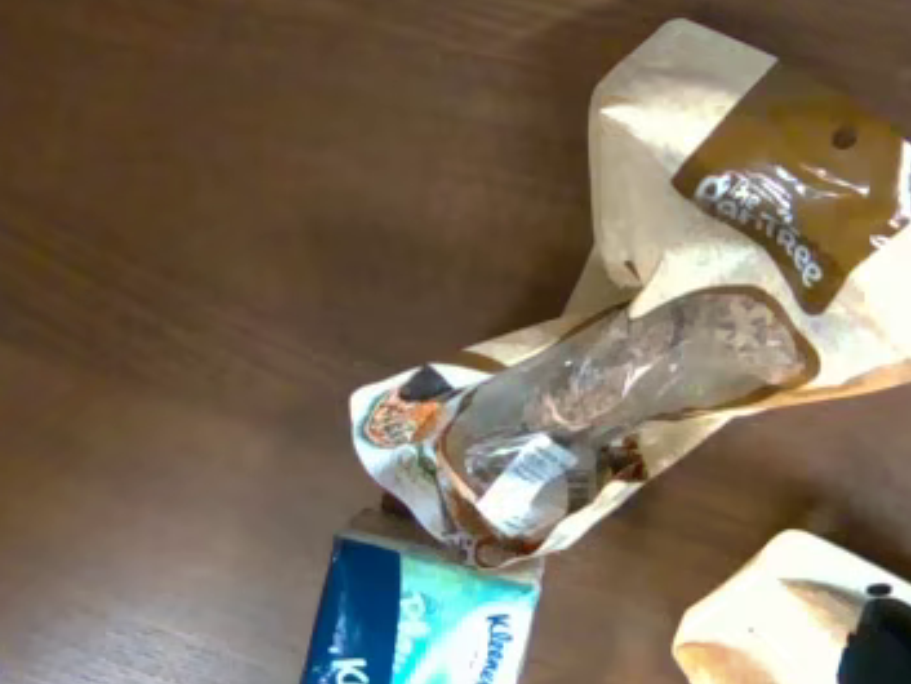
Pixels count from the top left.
> Is the beige snack bag at pixel [806, 274] at a distance of less than 10 centimeters from the tips of the gripper fingers? (Y/N)
N.
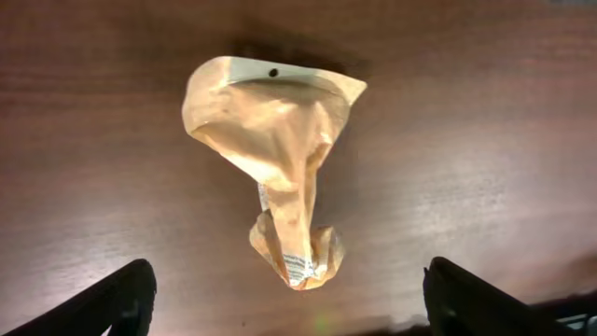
> Is the beige snack bag at pixel [266, 108] at a distance of less than 20 centimeters from the tips of the gripper fingers? (Y/N)
Y.
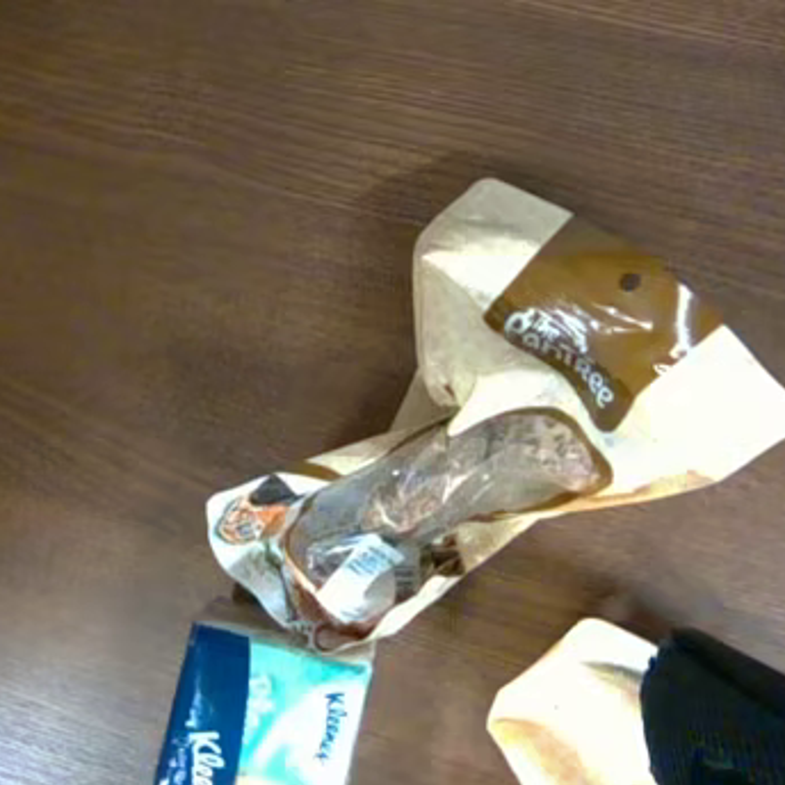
> Is the beige snack bag at pixel [608, 398] at a distance of less than 10 centimeters from the tips of the gripper fingers? (Y/N)
N.
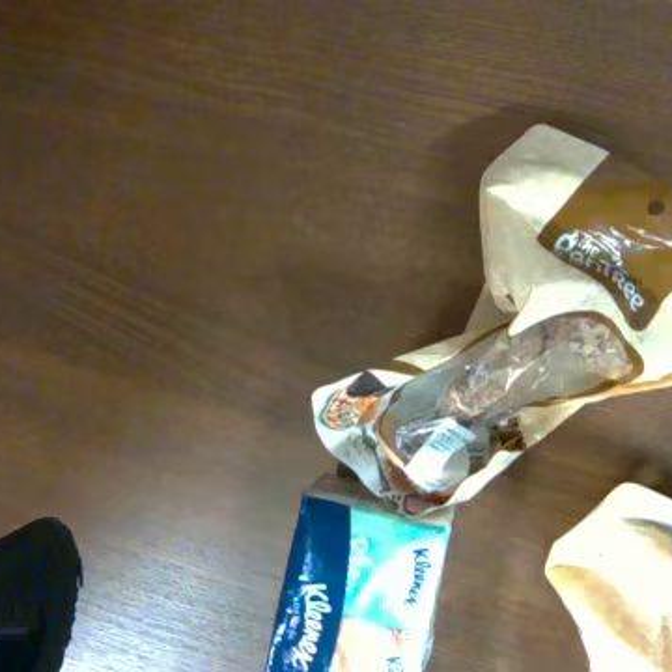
> Is the beige snack bag at pixel [639, 301] at a distance of less than 11 centimeters from the tips of the gripper fingers? (Y/N)
N.
